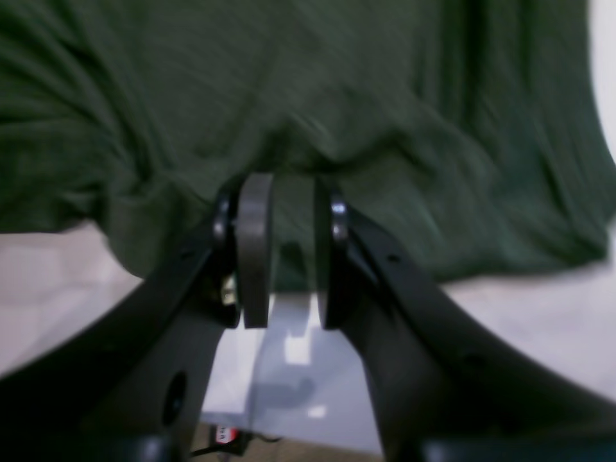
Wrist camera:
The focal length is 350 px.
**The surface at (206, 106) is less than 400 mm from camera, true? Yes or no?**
Yes

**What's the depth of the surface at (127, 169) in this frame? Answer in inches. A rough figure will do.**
8 in

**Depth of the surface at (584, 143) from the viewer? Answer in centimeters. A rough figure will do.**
19 cm

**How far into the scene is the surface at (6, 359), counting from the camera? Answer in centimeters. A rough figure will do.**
21 cm

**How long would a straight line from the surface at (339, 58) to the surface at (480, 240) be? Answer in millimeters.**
124 mm

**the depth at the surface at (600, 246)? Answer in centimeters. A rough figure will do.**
19 cm

